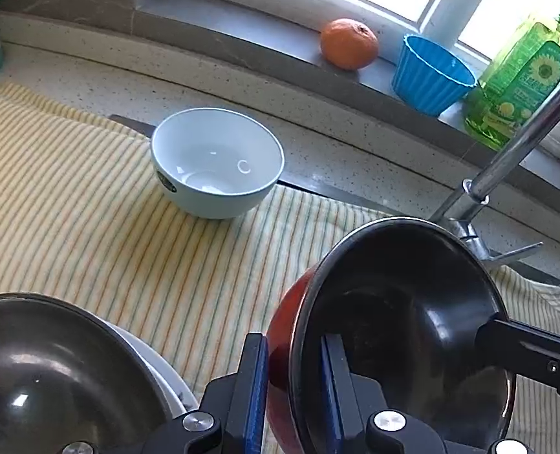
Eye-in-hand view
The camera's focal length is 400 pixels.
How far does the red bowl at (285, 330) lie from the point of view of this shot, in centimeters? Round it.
~11 cm
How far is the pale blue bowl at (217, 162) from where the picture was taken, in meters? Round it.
~0.34 m
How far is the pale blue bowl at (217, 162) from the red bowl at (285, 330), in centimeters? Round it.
~25 cm
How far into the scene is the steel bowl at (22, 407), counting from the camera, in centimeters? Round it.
~15 cm
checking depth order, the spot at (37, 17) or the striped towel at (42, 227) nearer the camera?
the striped towel at (42, 227)
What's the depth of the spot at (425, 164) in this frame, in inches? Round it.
~21 in
